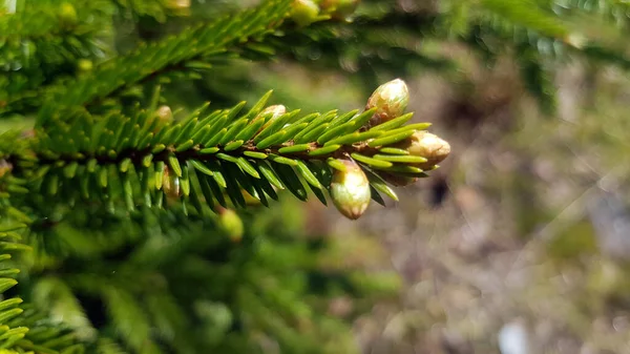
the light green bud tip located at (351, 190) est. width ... 0.007 m
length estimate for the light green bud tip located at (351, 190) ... 0.012 m
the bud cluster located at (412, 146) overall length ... 0.028 m
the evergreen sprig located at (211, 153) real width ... 0.021 m
